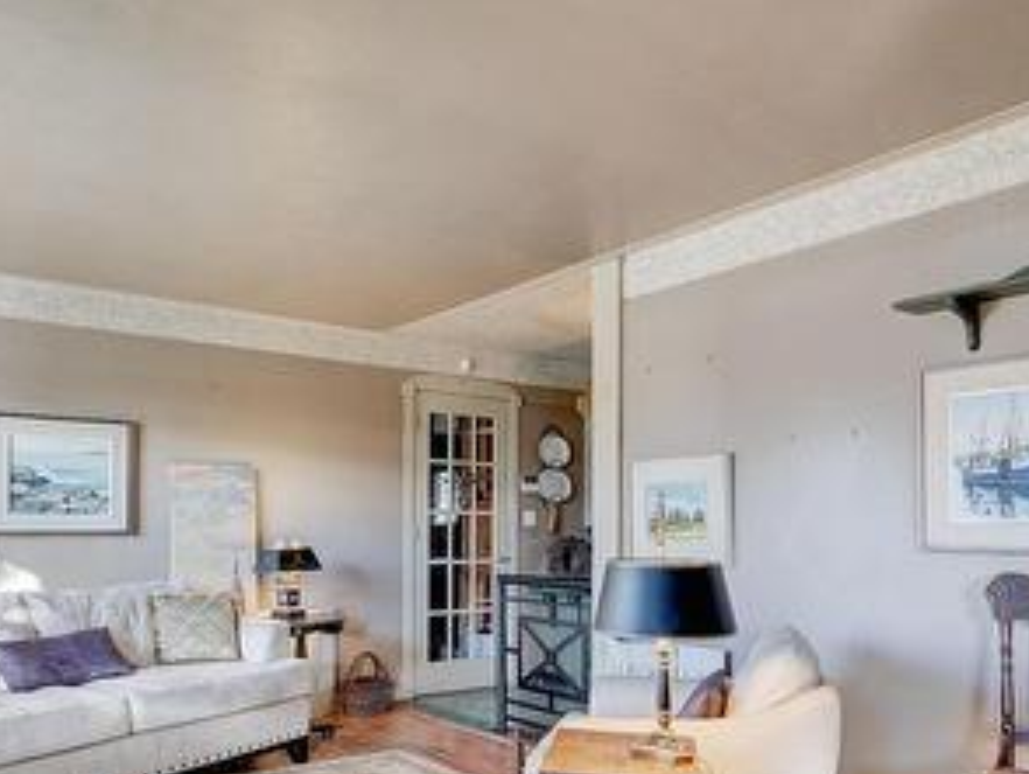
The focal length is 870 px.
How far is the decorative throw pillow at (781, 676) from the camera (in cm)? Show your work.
Opposite edges: (729, 699), (819, 659)
Actual span ≈ 32.4 cm
Span in pixels = √((819 - 729)² + (699 - 659)²) = 98 px
Depth = focal length × actual span / span in pixels = 870 × 32.4 / 98 = 287.6 cm
